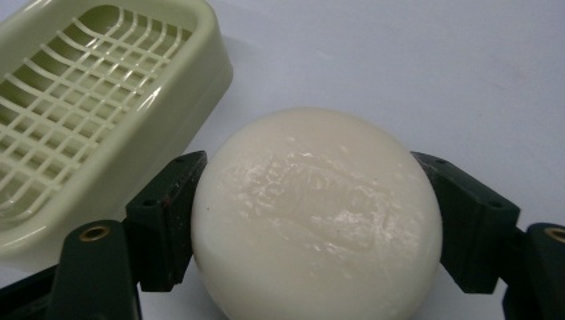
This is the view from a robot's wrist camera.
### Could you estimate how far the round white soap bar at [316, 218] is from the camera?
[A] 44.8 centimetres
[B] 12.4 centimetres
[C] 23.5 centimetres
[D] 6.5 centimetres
D

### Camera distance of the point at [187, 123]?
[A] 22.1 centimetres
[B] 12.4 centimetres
B

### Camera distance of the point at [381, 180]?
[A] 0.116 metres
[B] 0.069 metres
B

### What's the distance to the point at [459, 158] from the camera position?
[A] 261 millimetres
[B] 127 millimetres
B

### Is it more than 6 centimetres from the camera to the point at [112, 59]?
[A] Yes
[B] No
A

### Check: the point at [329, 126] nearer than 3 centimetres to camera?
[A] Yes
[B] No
B

